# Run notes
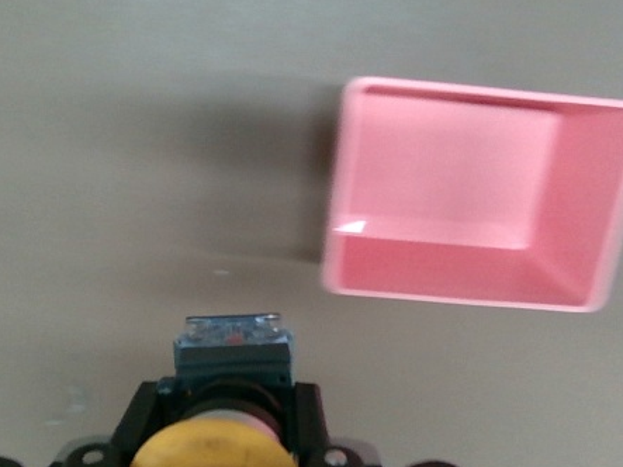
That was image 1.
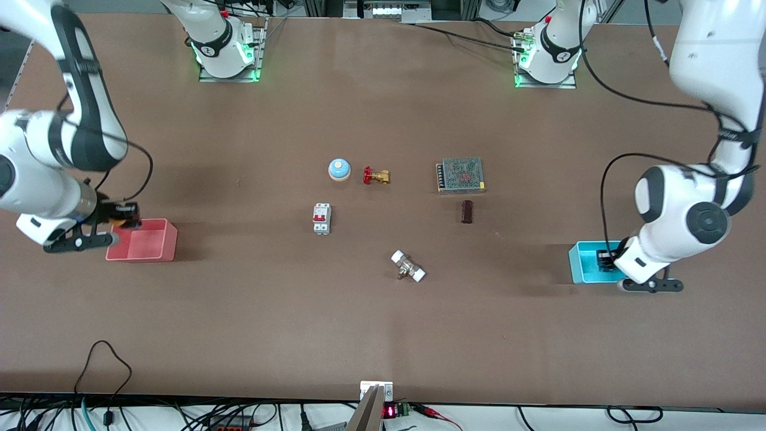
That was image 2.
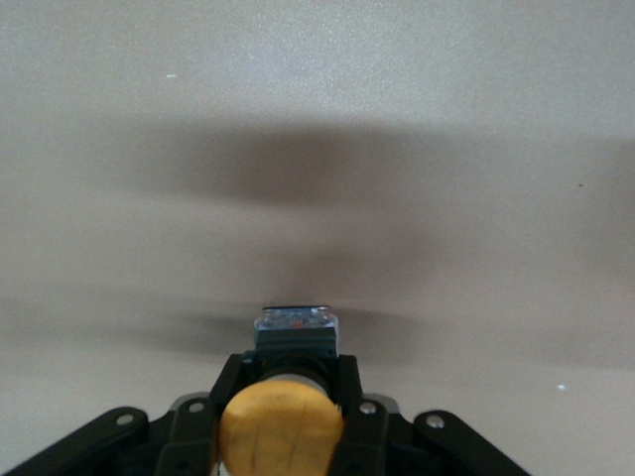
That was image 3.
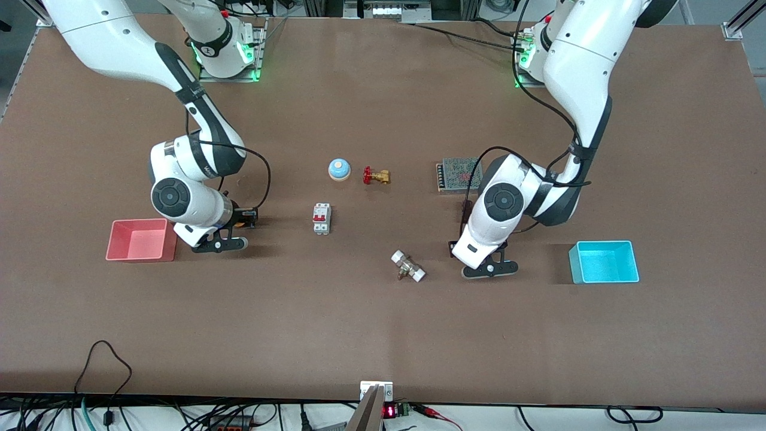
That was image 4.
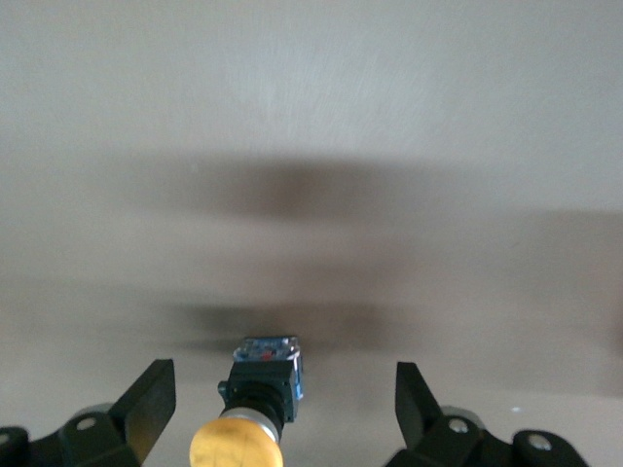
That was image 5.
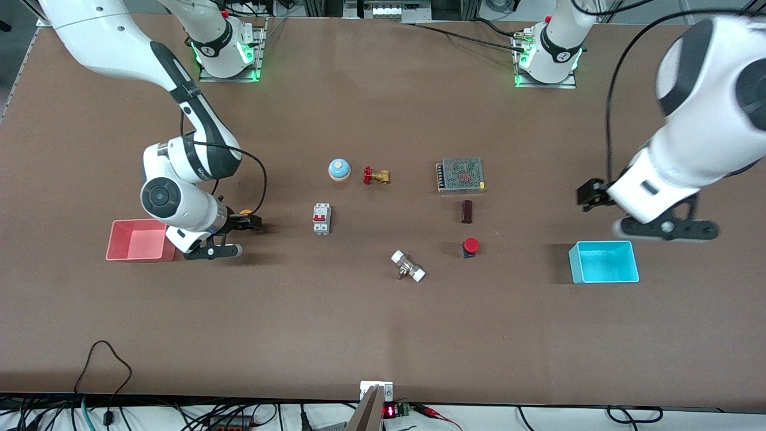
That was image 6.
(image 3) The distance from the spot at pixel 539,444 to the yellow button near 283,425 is 17 cm.
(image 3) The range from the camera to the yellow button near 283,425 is 11 cm.
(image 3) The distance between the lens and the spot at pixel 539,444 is 21 cm.
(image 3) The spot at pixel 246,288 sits 18 cm from the camera.
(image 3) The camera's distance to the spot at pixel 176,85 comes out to 15 cm.
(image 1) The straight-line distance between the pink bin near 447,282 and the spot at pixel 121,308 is 20 cm.
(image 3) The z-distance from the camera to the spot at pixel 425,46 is 15 cm.
